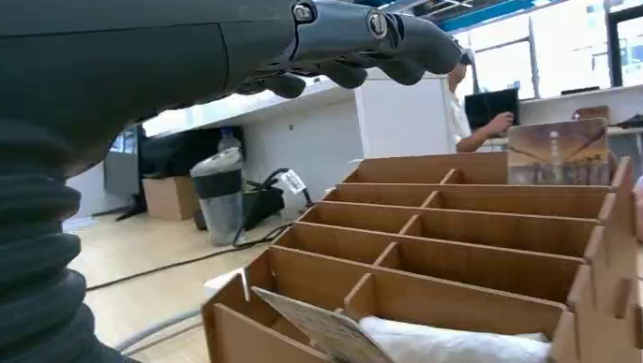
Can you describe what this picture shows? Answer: A black robotic hand reaches over a brown compartmented organizer holding a few flat items, in a bright room with a person in the background.
Identify whichever of the point at <381, 332> and the point at <182, 158> lies farther from the camera. Format: JSON Answer: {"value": "point at <182, 158>"}
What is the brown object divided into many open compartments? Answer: A compartmented organizer
delta depth the point at <641, 99> vs the point at <497, 330>? Use m. Round it. Format: JSON Answer: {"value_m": 2.12}
How far away from the viewer does the point at <342, 357> sit? Use m. Round it. Format: JSON Answer: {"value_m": 0.17}
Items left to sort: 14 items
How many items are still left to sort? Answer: 14 items
Which one is more in the foreground, the organizer near <457, 253> or the point near <457, 360>? Format: JSON Answer: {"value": "point near <457, 360>"}
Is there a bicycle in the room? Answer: No, there is no bicycle in view.
